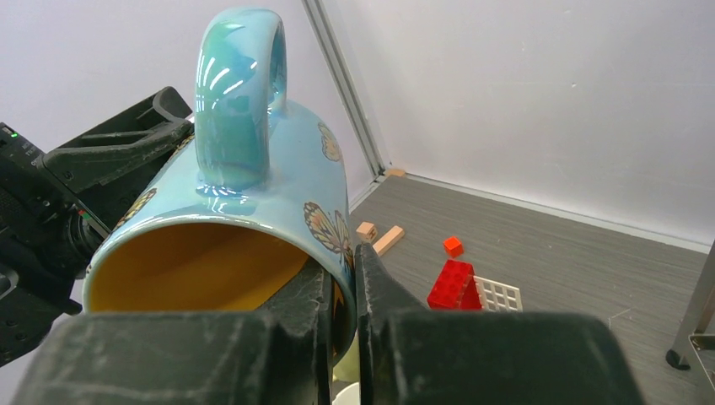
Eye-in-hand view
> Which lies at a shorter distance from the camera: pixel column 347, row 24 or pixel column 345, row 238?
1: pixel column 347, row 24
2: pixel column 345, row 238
2
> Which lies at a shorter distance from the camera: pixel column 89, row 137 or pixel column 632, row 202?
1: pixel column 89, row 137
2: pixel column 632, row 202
1
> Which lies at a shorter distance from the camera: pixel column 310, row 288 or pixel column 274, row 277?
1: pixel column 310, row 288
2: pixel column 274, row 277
1
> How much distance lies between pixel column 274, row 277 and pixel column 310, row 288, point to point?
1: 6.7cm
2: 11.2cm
1
